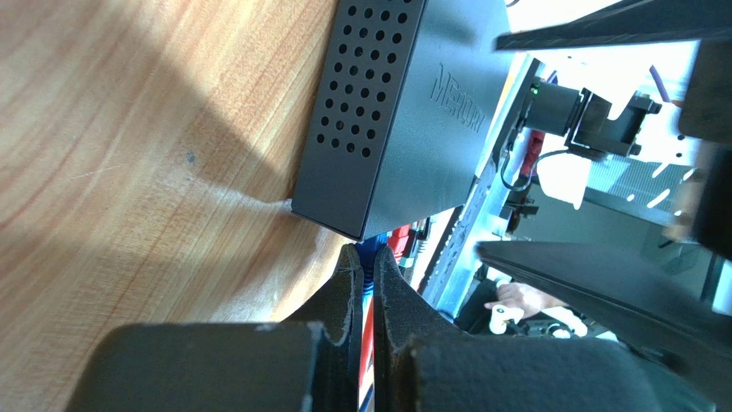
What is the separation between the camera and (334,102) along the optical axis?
104 millimetres

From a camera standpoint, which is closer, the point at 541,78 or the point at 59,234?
the point at 59,234

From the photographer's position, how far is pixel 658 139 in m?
0.398

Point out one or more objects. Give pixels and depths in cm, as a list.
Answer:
- blue plug (371, 251): 13.2 cm

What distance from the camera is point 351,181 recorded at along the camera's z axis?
0.342 feet

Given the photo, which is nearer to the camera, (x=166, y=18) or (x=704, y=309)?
(x=166, y=18)

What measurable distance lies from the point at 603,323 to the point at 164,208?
15.6 cm

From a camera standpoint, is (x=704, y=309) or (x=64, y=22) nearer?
(x=64, y=22)

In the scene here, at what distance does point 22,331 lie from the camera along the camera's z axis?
62mm

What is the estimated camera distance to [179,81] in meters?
0.071

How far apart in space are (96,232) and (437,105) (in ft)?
0.328

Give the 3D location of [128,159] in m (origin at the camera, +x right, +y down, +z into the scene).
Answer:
(-0.044, -0.009, 0.067)

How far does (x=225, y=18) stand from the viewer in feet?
0.242

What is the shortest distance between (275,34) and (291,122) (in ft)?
0.079

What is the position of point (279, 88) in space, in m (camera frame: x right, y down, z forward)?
(-0.024, -0.031, 0.095)

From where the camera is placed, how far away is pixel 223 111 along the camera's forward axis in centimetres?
8.2

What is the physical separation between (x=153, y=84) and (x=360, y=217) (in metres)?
0.058

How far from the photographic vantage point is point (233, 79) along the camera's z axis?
8.1cm
